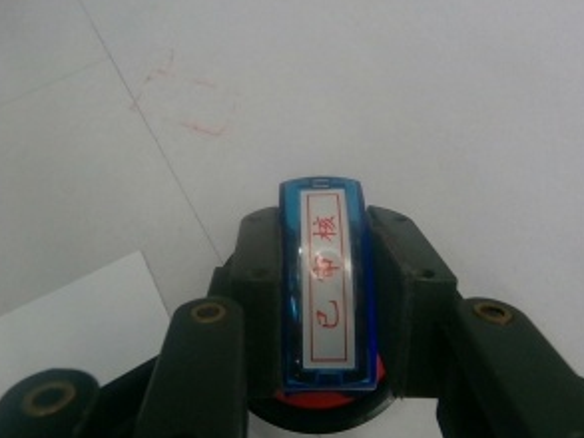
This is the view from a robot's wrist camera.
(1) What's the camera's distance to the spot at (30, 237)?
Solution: About 16.2 cm.
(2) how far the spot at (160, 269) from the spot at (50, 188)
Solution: Just about 5.9 cm.
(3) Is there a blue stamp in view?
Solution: yes
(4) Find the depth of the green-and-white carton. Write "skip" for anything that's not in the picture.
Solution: skip
